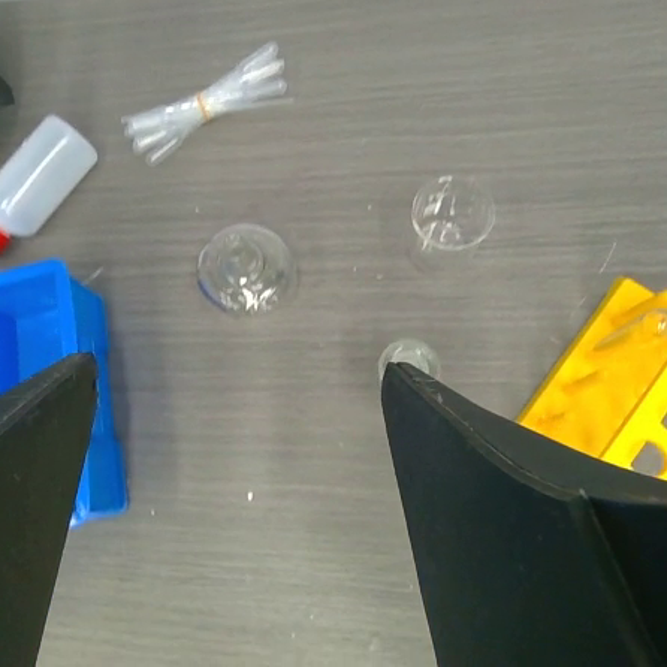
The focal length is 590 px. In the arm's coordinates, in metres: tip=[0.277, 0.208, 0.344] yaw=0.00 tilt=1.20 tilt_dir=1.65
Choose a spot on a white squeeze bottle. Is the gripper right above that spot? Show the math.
White squeeze bottle: at (54, 159)
Where the gripper would land: (332, 459)
Gap right in the image: about -0.229 m
Gap up in the image: about 0.257 m
Image right, in the arm's axes = (cos(yaw), sin(yaw)) = (cos(0.00), sin(0.00)) = (1.000, 0.000)
Image up, in the arm's axes = (-sin(yaw), cos(yaw)) = (0.000, 1.000)
Move = gap right * image right + gap up * image up = -0.229 * (1.000, 0.000) + 0.257 * (0.000, 1.000) = (-0.229, 0.257) m
Target = tip + move = (0.277, 0.208) + (-0.229, 0.257) = (0.048, 0.465) m
Length of the move = sqrt((-0.229)^2 + 0.257^2) = 0.344 m
Lined up (within 0.02 m)? 0.344 >= 0.02, so no
